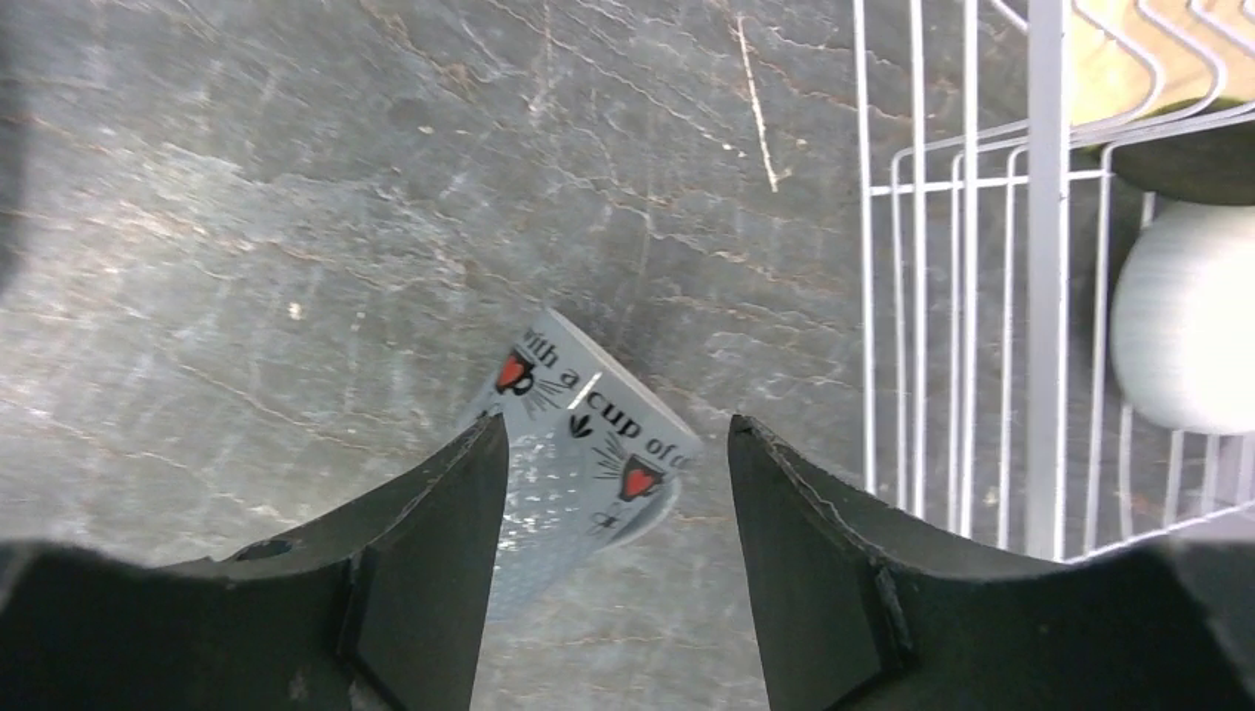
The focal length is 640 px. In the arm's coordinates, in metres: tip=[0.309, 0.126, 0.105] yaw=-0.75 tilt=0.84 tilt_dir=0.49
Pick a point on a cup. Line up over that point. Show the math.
Cup: pixel (603, 445)
Going straight down, the gripper lands at: (581, 407)
Gap right in the image: about 0.006 m
Gap up in the image: about -0.011 m
Image right, in the arm's axes = (cos(yaw), sin(yaw)) = (cos(-0.75), sin(-0.75)) = (0.732, -0.682)
Image up, in the arm's axes = (-sin(yaw), cos(yaw)) = (0.682, 0.732)
Move = gap right * image right + gap up * image up = 0.006 * (0.732, -0.682) + (-0.011) * (0.682, 0.732) = (-0.003, -0.012) m
Goal = tip + move = (0.309, 0.126) + (-0.003, -0.012) = (0.306, 0.114) m
Length of the move = sqrt((-0.003)^2 + (-0.012)^2) = 0.012 m
Already lined up (within 0.02 m)? 0.012 < 0.02, so yes
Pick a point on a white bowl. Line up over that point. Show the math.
White bowl: pixel (1183, 307)
Going straight down, the gripper lands at: (581, 407)
Gap right in the image: about 0.274 m
Gap up in the image: about 0.024 m
Image right, in the arm's axes = (cos(yaw), sin(yaw)) = (cos(-0.75), sin(-0.75)) = (0.732, -0.682)
Image up, in the arm's axes = (-sin(yaw), cos(yaw)) = (0.682, 0.732)
Move = gap right * image right + gap up * image up = 0.274 * (0.732, -0.682) + 0.024 * (0.682, 0.732) = (0.217, -0.169) m
Goal = tip + move = (0.309, 0.126) + (0.217, -0.169) = (0.526, -0.043) m
Length of the move = sqrt(0.217^2 + (-0.169)^2) = 0.275 m
Already lined up (within 0.02 m)? 0.275 >= 0.02, so no
